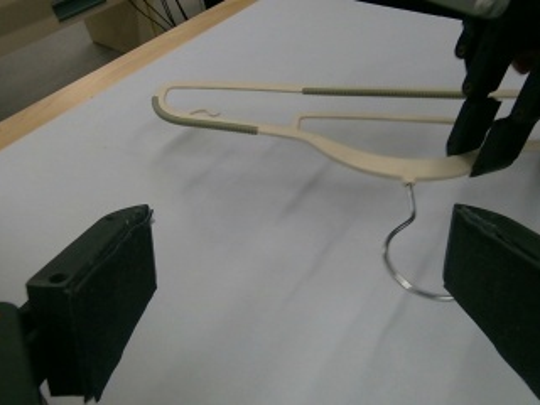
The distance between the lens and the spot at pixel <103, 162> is 0.354 metres.
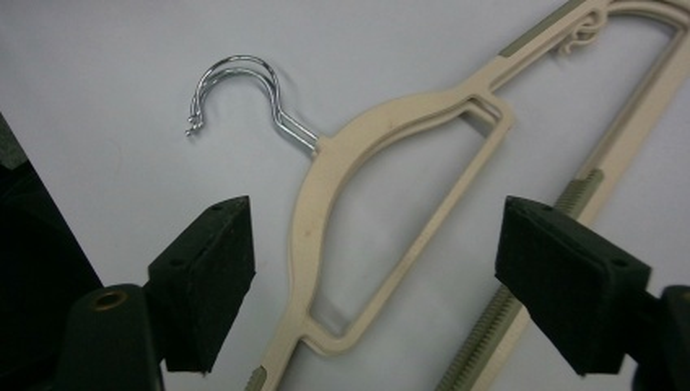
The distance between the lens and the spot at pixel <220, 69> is 0.209 metres.
